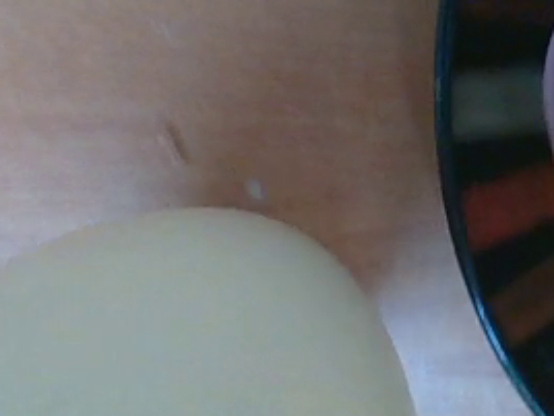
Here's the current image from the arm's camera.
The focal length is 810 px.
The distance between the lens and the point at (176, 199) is 18.8 cm.
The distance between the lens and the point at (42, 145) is 19.0 cm.
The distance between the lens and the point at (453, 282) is 18.2 cm.
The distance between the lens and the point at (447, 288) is 18.3 cm.
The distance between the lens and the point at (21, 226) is 19.5 cm.
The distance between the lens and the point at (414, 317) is 18.6 cm.
